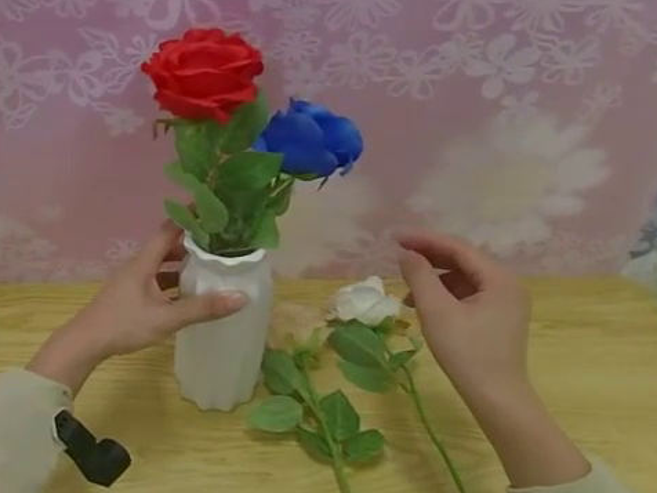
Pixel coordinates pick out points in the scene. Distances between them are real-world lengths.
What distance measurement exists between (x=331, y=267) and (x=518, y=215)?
204mm

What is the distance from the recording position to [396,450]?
629 millimetres

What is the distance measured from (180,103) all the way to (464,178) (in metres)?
0.390

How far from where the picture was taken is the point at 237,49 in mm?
450

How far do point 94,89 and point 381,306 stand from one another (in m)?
0.368

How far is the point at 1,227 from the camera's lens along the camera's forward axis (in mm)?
657

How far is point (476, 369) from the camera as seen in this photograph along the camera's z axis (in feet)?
1.544

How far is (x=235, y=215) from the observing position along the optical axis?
0.521m

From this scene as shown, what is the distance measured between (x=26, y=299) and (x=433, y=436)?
441 millimetres

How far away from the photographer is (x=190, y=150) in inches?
18.37

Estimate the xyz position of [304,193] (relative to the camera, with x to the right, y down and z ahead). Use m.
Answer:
(-0.027, -0.067, 0.766)

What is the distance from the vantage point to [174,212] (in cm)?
49.7

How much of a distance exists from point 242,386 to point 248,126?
0.885 ft

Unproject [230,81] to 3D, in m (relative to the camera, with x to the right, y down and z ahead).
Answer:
(-0.061, -0.118, 0.421)

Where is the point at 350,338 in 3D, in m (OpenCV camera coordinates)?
(0.019, 0.101, 0.708)

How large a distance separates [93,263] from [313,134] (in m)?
0.371

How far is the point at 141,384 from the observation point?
2.003ft

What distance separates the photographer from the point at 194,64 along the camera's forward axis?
0.418m
